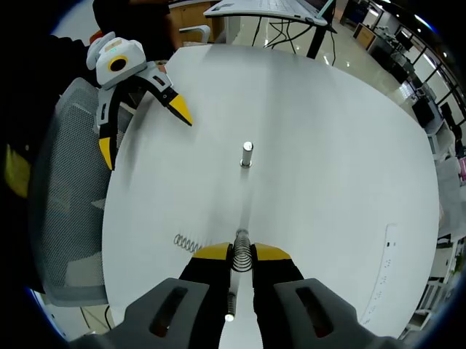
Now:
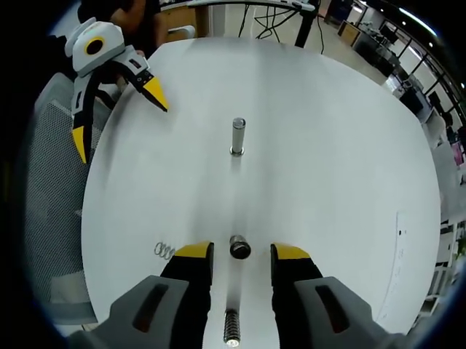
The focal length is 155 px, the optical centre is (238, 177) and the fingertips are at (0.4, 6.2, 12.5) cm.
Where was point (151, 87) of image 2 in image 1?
[177, 104]
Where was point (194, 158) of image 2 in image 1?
[211, 167]
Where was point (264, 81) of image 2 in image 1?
[275, 95]
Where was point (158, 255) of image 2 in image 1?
[176, 244]
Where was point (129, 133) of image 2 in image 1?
[152, 138]
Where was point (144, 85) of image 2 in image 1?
[170, 102]
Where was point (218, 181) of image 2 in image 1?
[230, 187]
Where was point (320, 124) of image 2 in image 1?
[323, 140]
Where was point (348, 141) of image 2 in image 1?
[347, 156]
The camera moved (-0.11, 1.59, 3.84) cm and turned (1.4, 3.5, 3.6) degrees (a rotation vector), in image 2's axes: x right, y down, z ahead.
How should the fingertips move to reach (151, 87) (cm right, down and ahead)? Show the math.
In image 1: (177, 104)
Lens distortion: too large to triangulate
Estimated depth ≈ 14.1 cm
Right of the camera ≈ -10.5 cm
Down from the camera ≈ -10.9 cm
From the fingertips = (right, down, depth) - fingertips = (-10.5, -10.9, 14.1) - (0.4, 6.2, 12.5) = (-10.9, -17.1, 1.6) cm
Between the fingers? no
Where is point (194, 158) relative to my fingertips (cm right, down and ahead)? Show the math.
In image 1: (211, 167)
Lens distortion: small
Corrected for the turn = (211, 167) rotated by (-1.4, -3.5, -3.6) degrees = (201, 173)
Parallax in y = 173 - 158 = 15 px
Pixels from centre = 173 - 177 = -4 px
Depth = (focal length · move down - pixels from centre · move ahead) / parallax = (155 · 1.59 - (-4) · 3.84) / 15 = (246.45 - (-15.36)) / 15 = 261.81 / 15 = 17.5 cm
Right of the camera ≈ -5.1 cm
Down from the camera ≈ -2.2 cm
From the fingertips = (right, down, depth) - fingertips = (-5.1, -2.2, 17.5) - (0.4, 6.2, 12.5) = (-5.5, -8.4, 5.0) cm
Between the fingers? no
